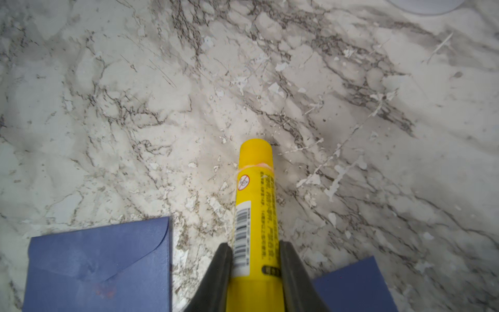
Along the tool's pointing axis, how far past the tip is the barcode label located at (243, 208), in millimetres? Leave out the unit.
8
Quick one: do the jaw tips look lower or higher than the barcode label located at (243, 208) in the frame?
Lower.
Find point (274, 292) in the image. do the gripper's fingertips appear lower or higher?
Higher.
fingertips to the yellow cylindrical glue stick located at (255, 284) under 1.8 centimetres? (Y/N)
N.
